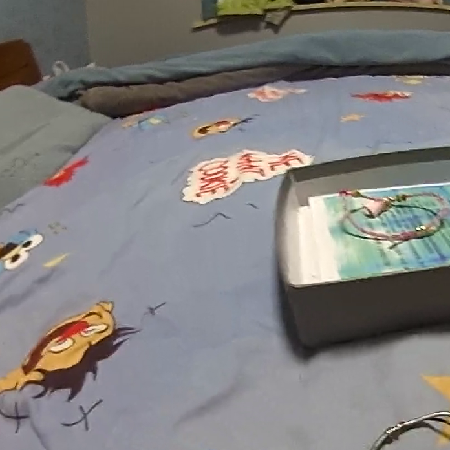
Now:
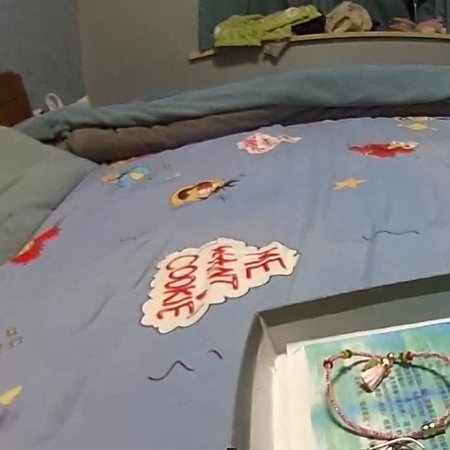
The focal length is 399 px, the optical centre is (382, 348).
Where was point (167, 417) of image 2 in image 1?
[212, 242]
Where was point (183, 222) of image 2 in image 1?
[207, 146]
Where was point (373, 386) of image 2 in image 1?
[377, 215]
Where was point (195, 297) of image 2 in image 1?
[229, 182]
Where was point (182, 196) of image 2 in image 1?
[203, 131]
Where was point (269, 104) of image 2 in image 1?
[277, 62]
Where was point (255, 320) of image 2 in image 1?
[287, 174]
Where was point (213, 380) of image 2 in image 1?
[250, 219]
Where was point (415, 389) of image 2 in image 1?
[409, 216]
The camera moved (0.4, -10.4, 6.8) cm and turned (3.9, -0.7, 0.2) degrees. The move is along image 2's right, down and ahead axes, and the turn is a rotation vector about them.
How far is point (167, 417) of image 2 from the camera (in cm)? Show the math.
Match in image 1: (212, 242)
Lens distortion: too large to triangulate
Depth by eye ≈ 21.8 cm
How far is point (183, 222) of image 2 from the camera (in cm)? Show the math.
Match in image 1: (207, 146)
Lens distortion: too large to triangulate
Depth by eye ≈ 45.6 cm
